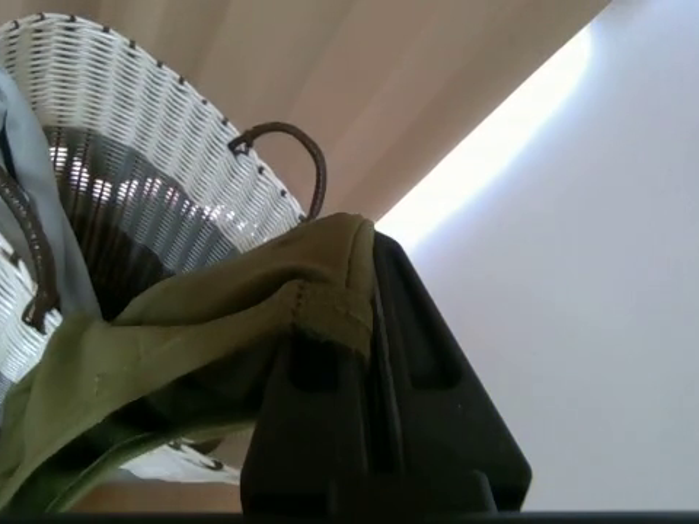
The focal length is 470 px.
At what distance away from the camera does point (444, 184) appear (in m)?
0.924

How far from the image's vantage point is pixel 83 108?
0.568 m

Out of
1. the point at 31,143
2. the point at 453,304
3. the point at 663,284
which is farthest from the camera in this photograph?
the point at 453,304

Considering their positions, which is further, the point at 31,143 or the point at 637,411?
the point at 637,411

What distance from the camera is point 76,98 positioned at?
558 millimetres

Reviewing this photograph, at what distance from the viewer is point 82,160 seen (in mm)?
606

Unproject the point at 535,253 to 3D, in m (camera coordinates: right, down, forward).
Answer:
(0.286, -0.012, 0.754)

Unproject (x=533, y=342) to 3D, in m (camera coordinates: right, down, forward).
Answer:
(0.284, 0.126, 0.752)

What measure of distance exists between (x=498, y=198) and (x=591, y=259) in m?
0.191

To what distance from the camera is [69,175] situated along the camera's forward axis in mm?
614

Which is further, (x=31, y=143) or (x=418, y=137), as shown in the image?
(x=418, y=137)

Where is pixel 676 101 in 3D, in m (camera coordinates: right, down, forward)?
(0.436, -0.215, 0.657)

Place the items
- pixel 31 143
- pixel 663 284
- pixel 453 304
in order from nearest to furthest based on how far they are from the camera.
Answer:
1. pixel 31 143
2. pixel 663 284
3. pixel 453 304

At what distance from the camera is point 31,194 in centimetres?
36.0

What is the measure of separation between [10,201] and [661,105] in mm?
768

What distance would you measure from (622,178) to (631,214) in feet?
0.178

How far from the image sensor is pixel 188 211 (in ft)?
2.045

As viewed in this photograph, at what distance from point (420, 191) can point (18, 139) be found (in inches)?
29.08

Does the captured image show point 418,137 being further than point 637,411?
Yes

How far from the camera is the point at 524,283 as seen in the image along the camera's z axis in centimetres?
76.0

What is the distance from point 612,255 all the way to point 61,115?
752 mm

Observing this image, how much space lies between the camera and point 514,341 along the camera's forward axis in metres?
0.770

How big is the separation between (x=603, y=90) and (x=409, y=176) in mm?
364
